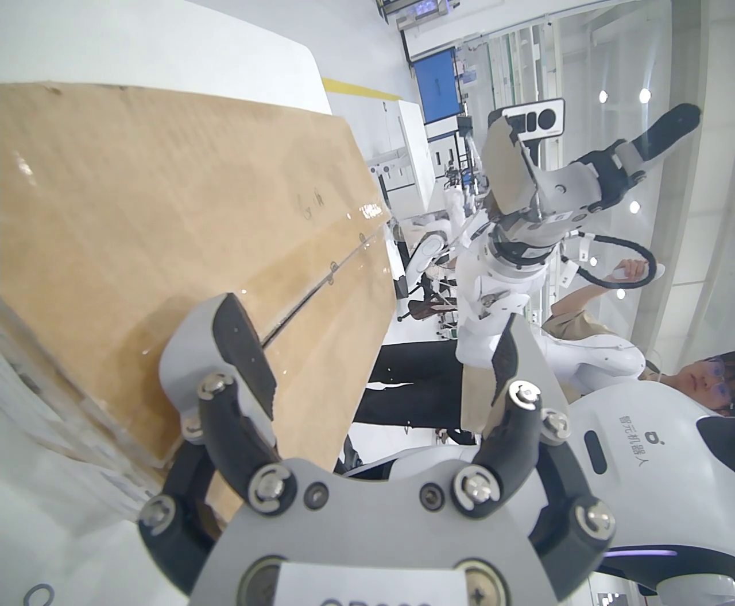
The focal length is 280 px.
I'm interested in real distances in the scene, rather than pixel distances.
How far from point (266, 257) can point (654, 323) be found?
677.5 centimetres

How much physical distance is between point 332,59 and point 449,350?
104.50 inches

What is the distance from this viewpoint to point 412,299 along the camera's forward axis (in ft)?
10.46

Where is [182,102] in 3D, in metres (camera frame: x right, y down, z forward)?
(-0.086, -0.090, 0.115)

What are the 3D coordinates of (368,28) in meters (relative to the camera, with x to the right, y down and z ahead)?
(-0.078, -3.506, 3.295)

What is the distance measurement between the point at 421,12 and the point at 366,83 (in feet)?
9.20

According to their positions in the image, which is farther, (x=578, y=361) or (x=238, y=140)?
(x=578, y=361)

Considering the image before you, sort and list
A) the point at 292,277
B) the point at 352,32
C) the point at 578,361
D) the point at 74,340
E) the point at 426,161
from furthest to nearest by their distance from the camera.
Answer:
the point at 352,32 → the point at 426,161 → the point at 578,361 → the point at 292,277 → the point at 74,340

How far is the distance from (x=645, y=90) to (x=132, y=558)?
6.72 metres

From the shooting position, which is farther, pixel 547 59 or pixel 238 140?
pixel 547 59

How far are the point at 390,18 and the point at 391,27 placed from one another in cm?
13.6

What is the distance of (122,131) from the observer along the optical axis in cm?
9.2

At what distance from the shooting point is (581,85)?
14.743 ft

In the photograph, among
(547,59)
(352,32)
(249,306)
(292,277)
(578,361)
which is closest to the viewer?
(249,306)

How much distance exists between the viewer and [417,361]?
4.059ft

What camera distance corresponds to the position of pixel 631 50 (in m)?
3.74

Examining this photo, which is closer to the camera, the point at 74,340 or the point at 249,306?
the point at 74,340

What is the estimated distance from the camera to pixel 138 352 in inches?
3.47

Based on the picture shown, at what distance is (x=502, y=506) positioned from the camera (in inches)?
2.19

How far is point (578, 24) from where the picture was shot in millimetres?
4091

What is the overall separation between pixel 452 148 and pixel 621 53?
4.47m

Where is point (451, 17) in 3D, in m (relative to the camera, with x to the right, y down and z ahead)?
(1.289, -4.825, 4.286)

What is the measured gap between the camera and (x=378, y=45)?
140.25 inches
